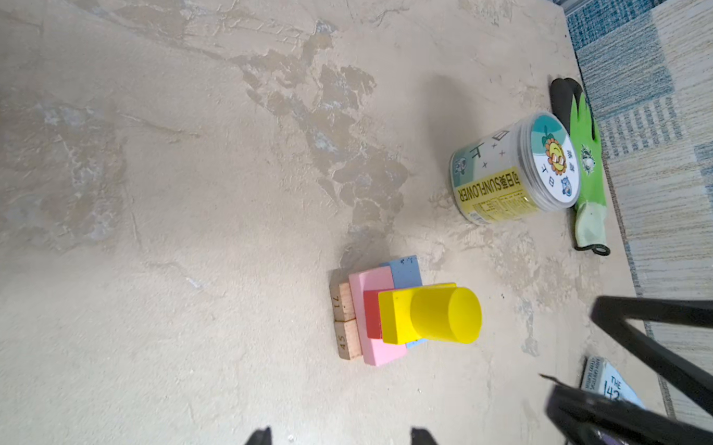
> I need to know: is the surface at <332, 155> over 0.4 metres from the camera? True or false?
false
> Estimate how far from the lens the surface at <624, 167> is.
0.623 metres
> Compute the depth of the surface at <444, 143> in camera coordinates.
0.370 metres
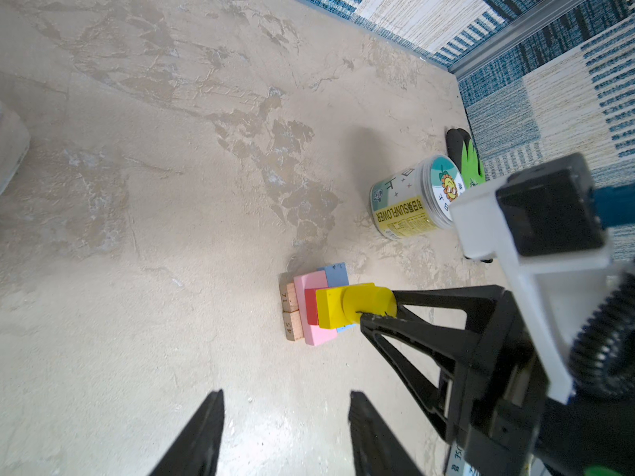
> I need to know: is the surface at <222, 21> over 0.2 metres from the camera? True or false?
true
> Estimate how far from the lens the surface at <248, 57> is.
0.291 metres
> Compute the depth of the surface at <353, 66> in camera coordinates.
0.412 metres
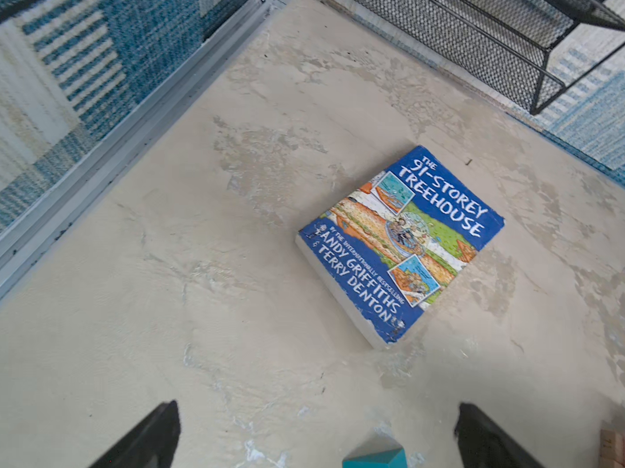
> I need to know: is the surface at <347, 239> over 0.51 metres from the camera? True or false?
false
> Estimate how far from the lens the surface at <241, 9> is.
0.463 metres
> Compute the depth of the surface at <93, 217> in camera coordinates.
0.280 metres
